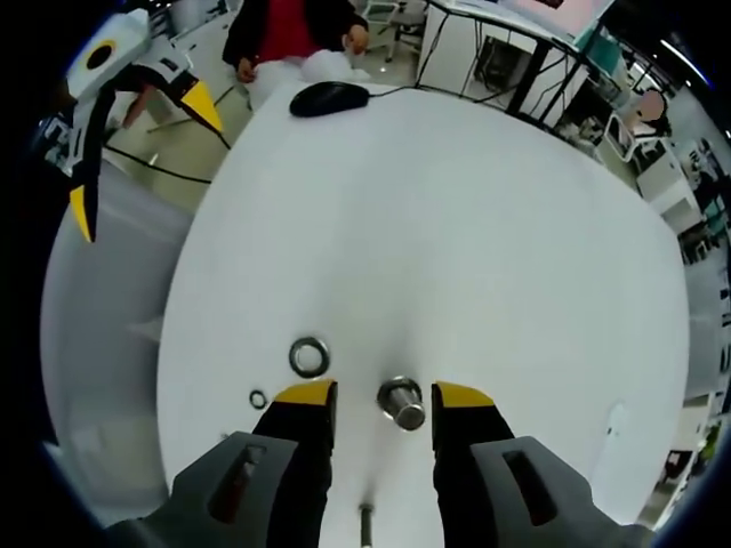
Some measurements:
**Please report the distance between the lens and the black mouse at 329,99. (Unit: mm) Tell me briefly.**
It's 252 mm away.

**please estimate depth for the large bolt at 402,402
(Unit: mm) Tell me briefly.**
It's 130 mm away.

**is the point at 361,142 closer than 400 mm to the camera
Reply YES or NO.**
YES

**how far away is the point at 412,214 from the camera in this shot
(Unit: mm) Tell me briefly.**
Maybe 225 mm.

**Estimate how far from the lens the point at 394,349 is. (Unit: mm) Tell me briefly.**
It's 191 mm away.

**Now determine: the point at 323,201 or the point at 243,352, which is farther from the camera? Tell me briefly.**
the point at 323,201

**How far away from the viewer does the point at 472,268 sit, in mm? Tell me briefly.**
Estimated at 211 mm.

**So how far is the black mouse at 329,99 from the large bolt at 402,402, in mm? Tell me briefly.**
Approximately 340 mm.

